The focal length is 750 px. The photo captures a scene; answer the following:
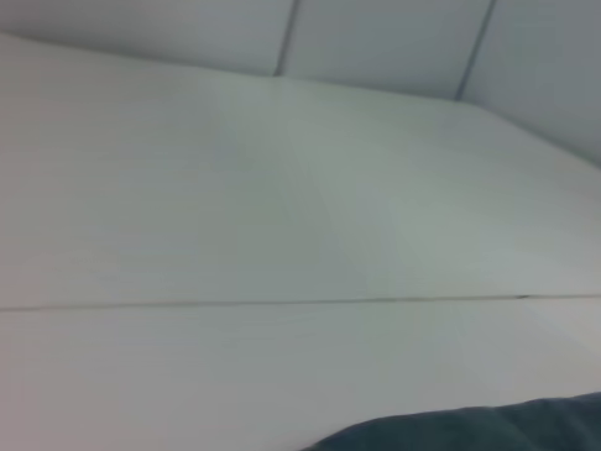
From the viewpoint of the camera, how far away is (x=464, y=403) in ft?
1.46

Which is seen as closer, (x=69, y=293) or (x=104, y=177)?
(x=69, y=293)

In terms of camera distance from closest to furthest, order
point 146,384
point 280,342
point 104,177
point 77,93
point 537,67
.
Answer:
1. point 146,384
2. point 280,342
3. point 104,177
4. point 77,93
5. point 537,67

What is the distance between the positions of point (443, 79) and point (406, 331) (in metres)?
0.86

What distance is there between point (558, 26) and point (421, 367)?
0.88 metres

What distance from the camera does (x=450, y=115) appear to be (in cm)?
117.6

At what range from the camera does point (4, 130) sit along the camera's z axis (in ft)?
2.02

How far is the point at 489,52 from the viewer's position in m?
1.28

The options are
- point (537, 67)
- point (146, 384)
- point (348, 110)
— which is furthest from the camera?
point (537, 67)

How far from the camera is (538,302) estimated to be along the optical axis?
0.61 metres

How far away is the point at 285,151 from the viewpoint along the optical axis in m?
0.78

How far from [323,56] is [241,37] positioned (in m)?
0.14

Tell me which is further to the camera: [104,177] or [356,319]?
[104,177]

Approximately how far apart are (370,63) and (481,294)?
0.66 metres

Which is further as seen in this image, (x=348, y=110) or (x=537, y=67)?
(x=537, y=67)

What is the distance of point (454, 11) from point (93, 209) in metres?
0.85

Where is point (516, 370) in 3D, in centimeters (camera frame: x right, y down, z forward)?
(13.8, 9.3, 49.7)

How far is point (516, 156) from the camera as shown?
1.04m

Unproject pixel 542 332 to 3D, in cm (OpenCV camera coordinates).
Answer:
(17.4, 7.8, 55.9)

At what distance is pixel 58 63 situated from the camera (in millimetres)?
840

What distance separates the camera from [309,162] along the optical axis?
0.77 metres

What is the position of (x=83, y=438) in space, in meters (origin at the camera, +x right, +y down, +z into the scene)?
(-0.095, 0.093, 0.329)

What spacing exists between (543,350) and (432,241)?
0.513 feet
